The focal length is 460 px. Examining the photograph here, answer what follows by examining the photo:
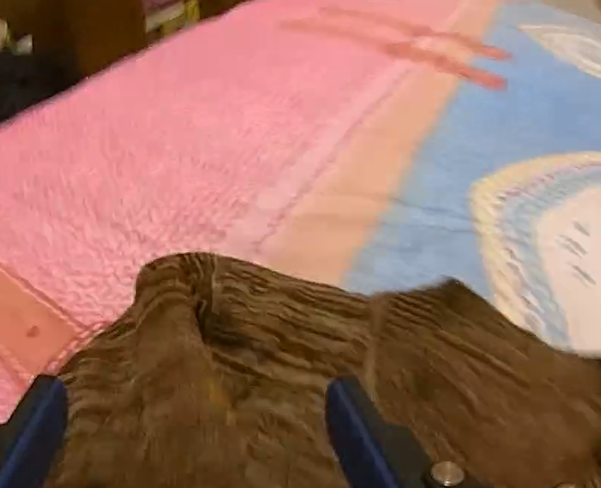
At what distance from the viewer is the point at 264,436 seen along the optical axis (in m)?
0.163

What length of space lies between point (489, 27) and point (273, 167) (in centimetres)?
55.2

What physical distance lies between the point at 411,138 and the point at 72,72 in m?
1.358

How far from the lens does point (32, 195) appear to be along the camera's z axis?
0.273 meters

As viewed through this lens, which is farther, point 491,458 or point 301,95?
point 301,95

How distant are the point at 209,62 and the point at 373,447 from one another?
0.432 metres

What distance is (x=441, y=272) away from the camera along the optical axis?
9.86 inches

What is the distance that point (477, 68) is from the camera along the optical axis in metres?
0.486

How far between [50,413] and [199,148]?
259 mm

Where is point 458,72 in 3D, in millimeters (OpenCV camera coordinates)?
(183, -187, 466)

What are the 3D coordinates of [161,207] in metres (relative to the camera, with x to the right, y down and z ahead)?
(-0.083, -0.023, 0.269)

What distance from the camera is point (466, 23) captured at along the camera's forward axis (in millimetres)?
634

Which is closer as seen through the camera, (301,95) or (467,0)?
(301,95)

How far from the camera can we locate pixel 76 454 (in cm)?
15.2

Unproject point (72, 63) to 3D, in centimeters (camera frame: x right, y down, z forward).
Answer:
(-70.8, -60.5, 127.5)

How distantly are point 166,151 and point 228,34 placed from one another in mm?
262

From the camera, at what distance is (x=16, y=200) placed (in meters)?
0.270

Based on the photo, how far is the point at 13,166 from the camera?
0.985 ft

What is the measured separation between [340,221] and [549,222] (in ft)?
0.523

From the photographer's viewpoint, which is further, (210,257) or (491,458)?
(210,257)

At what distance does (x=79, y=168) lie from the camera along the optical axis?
0.297m

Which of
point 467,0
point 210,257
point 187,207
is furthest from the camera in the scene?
point 467,0

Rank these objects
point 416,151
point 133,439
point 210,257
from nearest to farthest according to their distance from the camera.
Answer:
point 133,439, point 210,257, point 416,151
